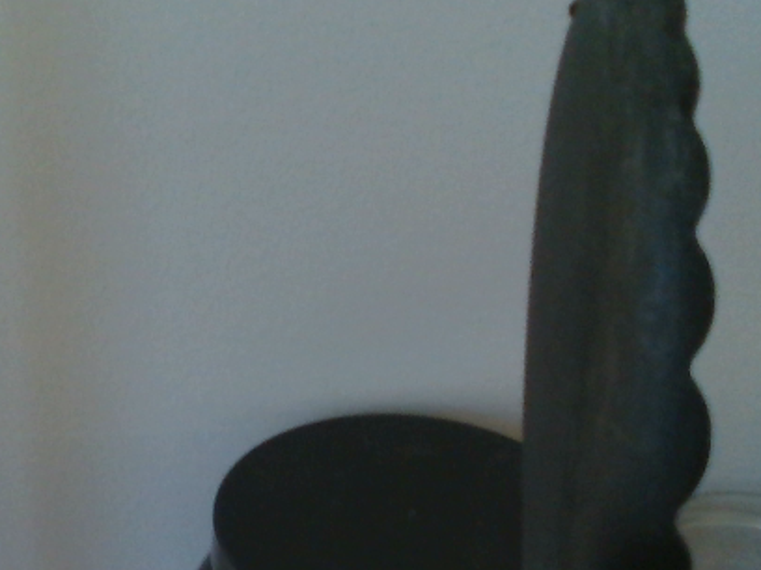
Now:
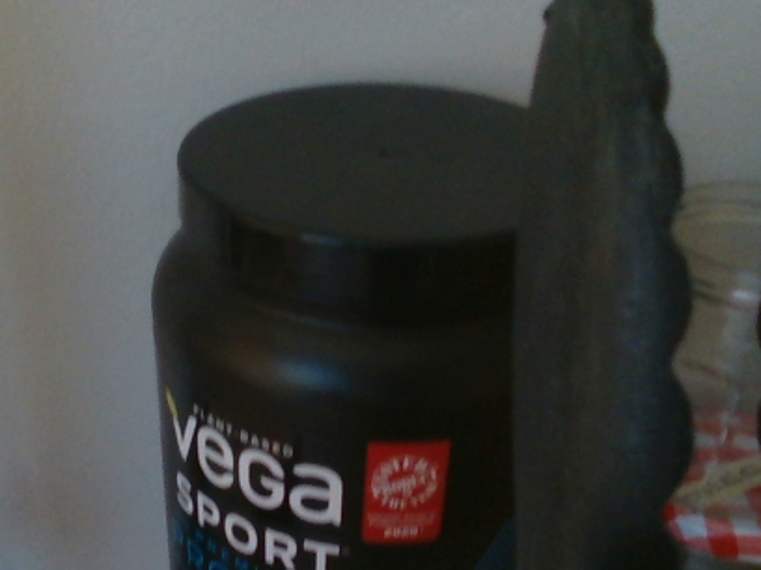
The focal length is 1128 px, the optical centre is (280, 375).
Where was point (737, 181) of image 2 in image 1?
[729, 482]
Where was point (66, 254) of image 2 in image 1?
[84, 554]
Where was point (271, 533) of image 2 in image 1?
out of view
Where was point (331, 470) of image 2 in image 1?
out of view
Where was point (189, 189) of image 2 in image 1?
[218, 554]
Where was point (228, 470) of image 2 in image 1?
out of view
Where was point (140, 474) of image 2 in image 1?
out of view
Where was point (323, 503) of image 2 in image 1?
out of view
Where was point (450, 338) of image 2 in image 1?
out of view
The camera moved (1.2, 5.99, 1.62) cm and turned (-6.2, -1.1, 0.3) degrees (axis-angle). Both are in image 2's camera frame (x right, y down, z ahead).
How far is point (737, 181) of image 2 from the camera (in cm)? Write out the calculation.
Same point in image 1: (729, 482)
Lens distortion: small
Without the rotation = (729, 482) rotated by (6.2, 1.1, -0.3) degrees = (753, 358)
Disparity in y = 358 - 181 = 177 px
Pixels from centre = 358 - 375 = -17 px
Depth = (focal length × move down - pixels from centre × move ahead) / disparity = (1128 × 5.99 - (-17) × 1.62) / 177 = (6756.72 - (-27.54)) / 177 = 6784.26 / 177 = 38.3 cm
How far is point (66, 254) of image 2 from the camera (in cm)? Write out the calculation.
Same point in image 1: (84, 554)
Lens distortion: small
Without the rotation = (84, 554) rotated by (6.2, 1.1, -0.3) degrees = (109, 431)
Disparity in y = 431 - 254 = 177 px
Pixels from centre = 431 - 375 = 56 px
Depth = (focal length × move down - pixels from centre × move ahead) / disparity = (1128 × 5.99 - 56 × 1.62) / 177 = (6756.72 - 90.72) / 177 = 6666 / 177 = 37.7 cm
